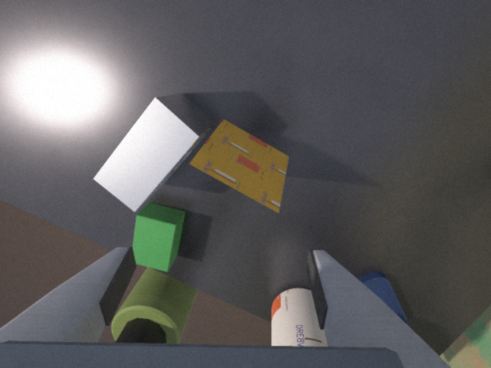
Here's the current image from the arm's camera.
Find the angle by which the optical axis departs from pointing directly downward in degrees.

20 degrees.

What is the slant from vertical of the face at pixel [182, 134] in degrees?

90 degrees.

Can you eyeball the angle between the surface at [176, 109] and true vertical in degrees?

0 degrees.

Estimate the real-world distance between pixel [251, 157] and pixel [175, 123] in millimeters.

74 mm.

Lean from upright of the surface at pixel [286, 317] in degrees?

0 degrees.

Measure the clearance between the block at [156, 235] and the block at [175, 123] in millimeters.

25 mm.

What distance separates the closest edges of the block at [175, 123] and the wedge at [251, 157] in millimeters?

5 mm.

